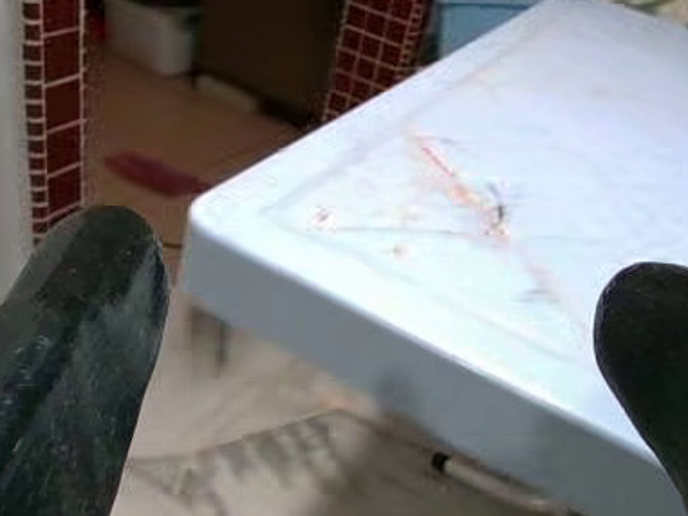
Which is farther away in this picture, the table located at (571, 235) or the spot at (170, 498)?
I'd go with the spot at (170, 498).
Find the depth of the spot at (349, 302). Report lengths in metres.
The depth is 0.30 metres.
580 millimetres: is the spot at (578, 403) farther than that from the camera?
No
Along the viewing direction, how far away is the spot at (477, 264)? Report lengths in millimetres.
Roughly 341 millimetres.
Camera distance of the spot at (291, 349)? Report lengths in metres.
Close to 0.32 metres.
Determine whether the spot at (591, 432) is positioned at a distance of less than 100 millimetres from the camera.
No
